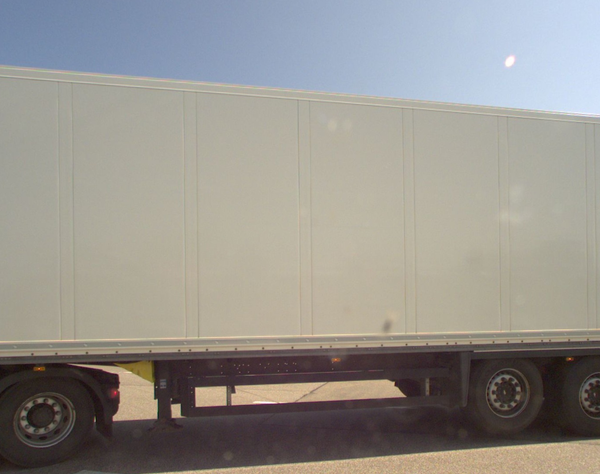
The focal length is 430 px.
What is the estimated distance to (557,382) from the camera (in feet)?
17.3

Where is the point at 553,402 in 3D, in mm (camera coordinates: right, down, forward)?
(3310, 2142, 5284)

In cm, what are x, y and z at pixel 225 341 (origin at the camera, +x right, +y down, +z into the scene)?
(-81, 114, 451)

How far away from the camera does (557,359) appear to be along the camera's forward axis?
565cm

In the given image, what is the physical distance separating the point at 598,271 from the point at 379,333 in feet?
9.55

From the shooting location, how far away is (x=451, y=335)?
16.1 ft

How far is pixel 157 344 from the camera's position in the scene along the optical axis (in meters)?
4.40

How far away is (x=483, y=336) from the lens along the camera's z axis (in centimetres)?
498

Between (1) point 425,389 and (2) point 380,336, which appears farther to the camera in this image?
(1) point 425,389

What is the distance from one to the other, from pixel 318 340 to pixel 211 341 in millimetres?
1178

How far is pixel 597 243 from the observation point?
18.0ft

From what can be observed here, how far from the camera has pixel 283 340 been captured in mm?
4601

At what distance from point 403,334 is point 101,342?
329 cm

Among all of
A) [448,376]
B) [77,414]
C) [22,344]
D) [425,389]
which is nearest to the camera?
[22,344]

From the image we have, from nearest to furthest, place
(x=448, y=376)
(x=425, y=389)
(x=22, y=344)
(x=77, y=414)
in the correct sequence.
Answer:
(x=22, y=344)
(x=77, y=414)
(x=448, y=376)
(x=425, y=389)

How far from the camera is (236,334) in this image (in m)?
4.83

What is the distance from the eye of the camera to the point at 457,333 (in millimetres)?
4924

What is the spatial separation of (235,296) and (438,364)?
269cm

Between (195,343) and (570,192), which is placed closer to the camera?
(195,343)

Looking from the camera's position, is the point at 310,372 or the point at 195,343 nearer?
the point at 195,343

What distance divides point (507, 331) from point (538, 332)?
0.43 m

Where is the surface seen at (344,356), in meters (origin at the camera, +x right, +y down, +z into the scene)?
(0.51, 1.39, 4.78)

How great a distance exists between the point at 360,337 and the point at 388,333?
0.54 meters
